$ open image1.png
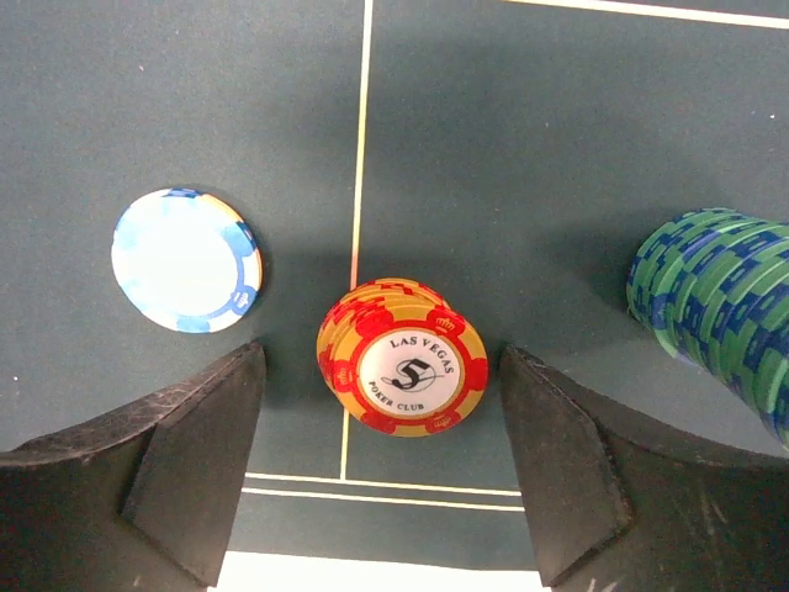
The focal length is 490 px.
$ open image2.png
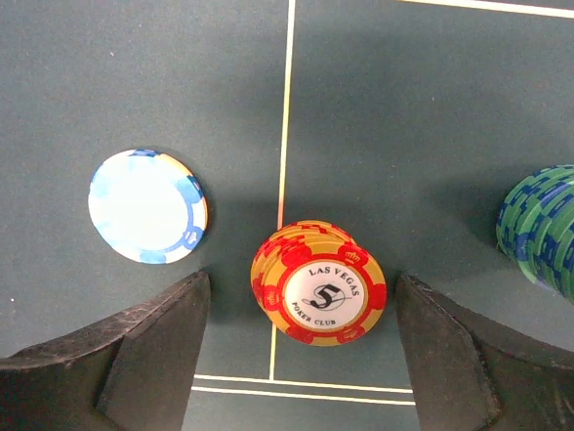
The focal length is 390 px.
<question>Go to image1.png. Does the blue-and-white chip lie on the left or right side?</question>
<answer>Left</answer>
